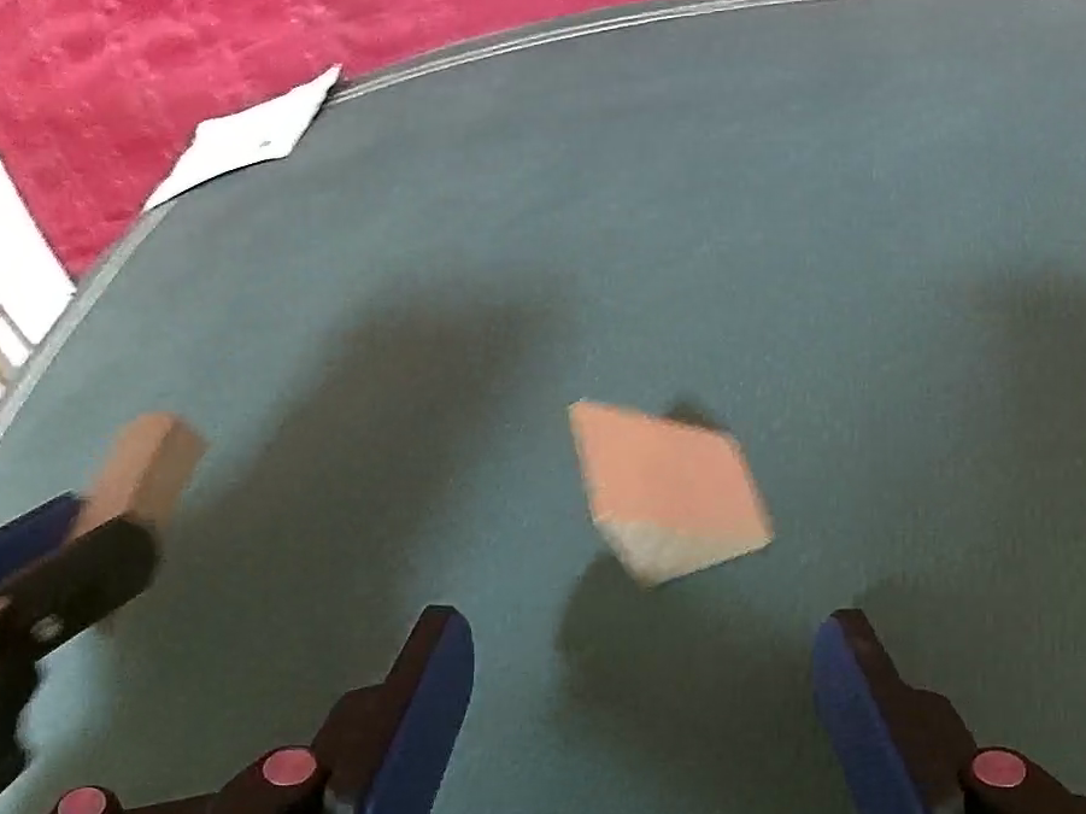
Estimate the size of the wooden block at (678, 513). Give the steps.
Actual span ≈ 3.3 cm
Edge pixels: (645, 414), (697, 568)
Span in pixels = √((697 − 645)² + (568 − 414)²) = 163 px
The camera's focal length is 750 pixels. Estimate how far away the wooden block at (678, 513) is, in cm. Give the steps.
Distance = focal length × actual span / span in pixels = 750 × 3.3 / 163 = 15.2 cm
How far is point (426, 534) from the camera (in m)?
0.173
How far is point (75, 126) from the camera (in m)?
0.536
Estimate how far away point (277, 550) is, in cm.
18.3
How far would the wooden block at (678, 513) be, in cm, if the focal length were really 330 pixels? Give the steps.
Distance = focal length × actual span / span in pixels = 330 × 3.3 / 163 = 6.7 cm
